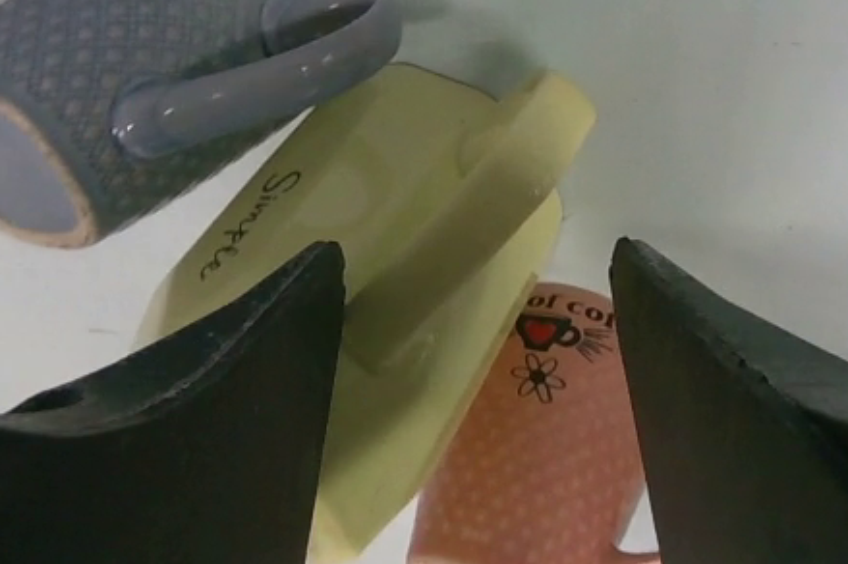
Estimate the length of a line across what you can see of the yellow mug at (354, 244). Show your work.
Real size ≈ 7.3 cm
Edges: (263, 164), (490, 365)
Size in pixels = sqrt((490 - 263)^2 + (365 - 164)^2) = 303 px
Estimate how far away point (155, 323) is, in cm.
15.9
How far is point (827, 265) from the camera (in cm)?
19.9
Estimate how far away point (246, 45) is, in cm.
16.6
